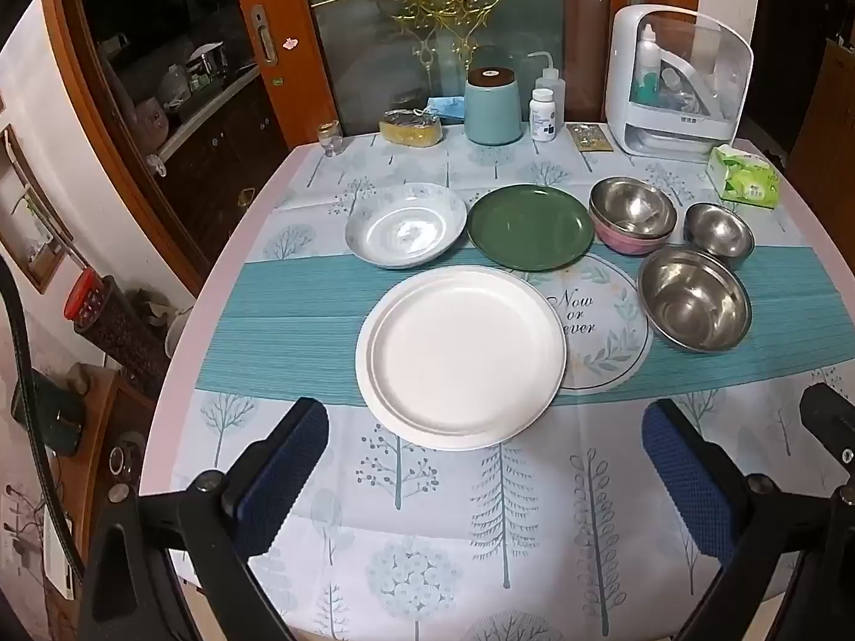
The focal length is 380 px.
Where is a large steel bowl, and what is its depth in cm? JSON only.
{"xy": [694, 305], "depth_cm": 42.2}
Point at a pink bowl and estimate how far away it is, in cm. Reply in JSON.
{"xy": [630, 244], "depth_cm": 44.6}
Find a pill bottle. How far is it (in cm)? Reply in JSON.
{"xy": [541, 114], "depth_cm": 64.1}
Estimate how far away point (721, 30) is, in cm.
47.7
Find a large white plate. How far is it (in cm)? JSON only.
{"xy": [460, 357], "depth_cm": 40.6}
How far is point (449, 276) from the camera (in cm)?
46.1
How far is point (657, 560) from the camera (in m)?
0.256
